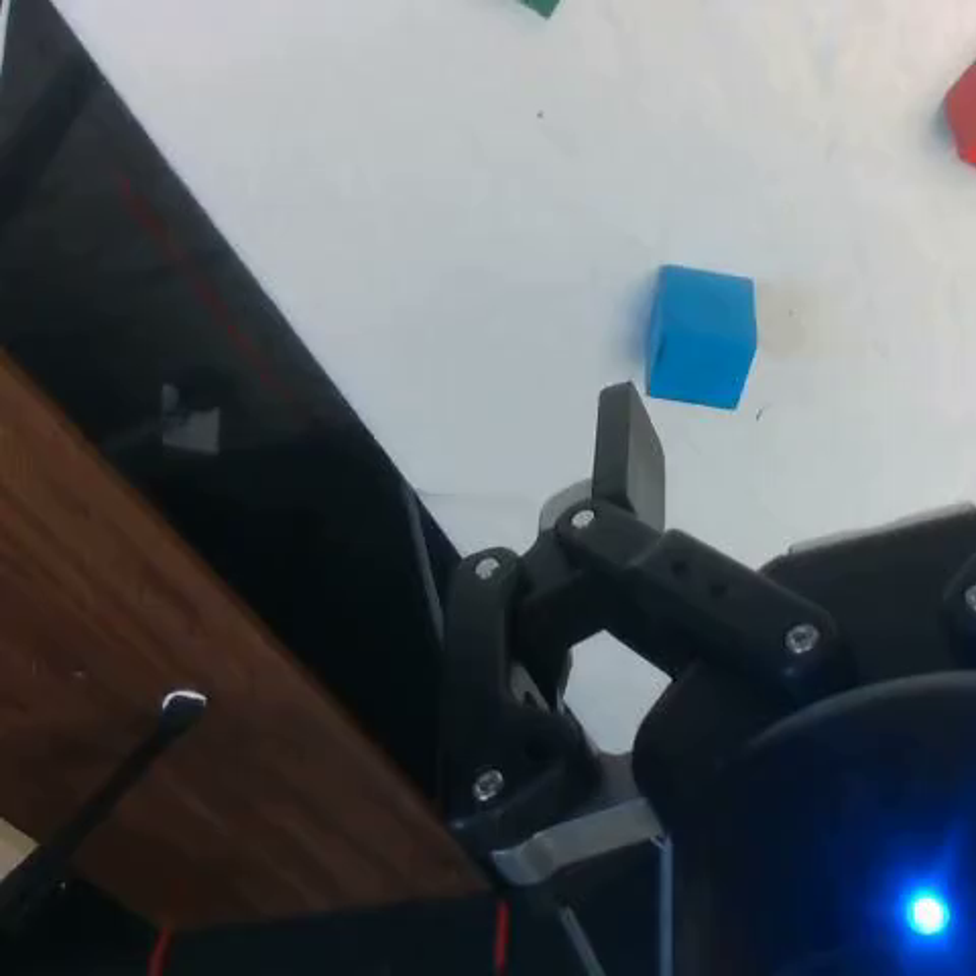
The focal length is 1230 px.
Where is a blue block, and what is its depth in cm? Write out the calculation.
Position in the image: (702, 336)
Edges: (691, 401), (713, 273)
Span in pixels = sqrt((713 - 691)**2 + (401 - 273)**2) = 130 px
Actual span ~ 6.7 cm
Depth = focal length * actual span / span in pixels = 1230 * 6.7 / 130 = 63.4 cm
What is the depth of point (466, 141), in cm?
58.5
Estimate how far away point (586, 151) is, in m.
0.589
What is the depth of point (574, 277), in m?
0.645
